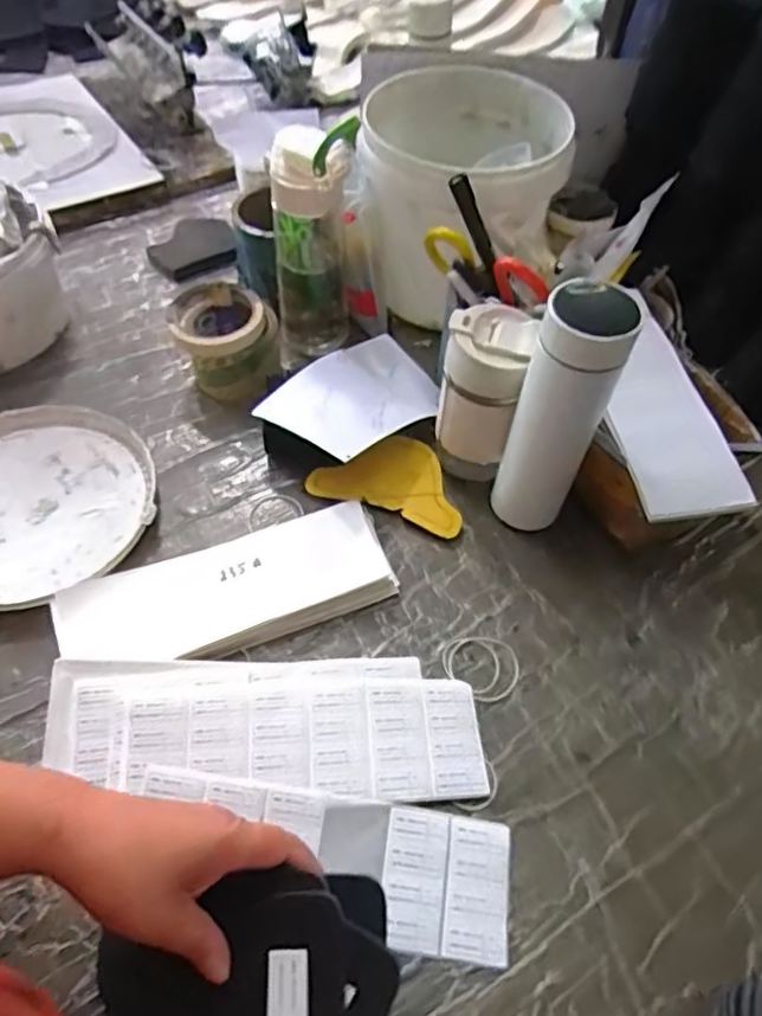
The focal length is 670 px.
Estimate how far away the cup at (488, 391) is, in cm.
60.0
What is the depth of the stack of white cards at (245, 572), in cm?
55.0
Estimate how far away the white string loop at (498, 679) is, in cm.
53.6
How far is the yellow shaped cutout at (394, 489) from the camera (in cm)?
63.6
